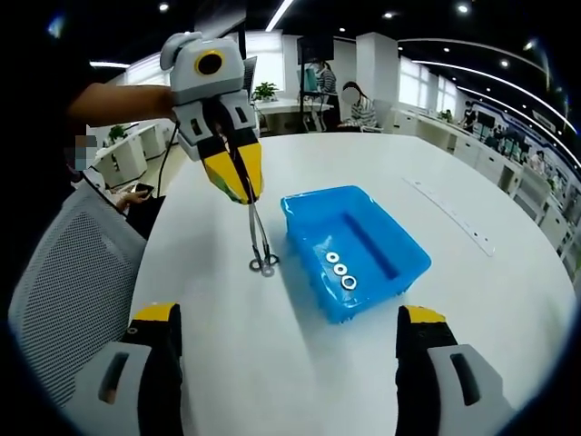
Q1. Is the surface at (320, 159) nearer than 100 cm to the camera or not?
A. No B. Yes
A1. B.

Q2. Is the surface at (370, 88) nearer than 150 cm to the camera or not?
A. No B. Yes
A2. A.

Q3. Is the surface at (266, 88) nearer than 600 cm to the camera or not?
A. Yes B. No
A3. A.

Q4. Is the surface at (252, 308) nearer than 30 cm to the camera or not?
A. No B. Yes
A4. B.

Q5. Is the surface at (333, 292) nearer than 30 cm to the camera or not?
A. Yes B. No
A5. A.

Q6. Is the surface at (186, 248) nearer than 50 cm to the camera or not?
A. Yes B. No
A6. A.

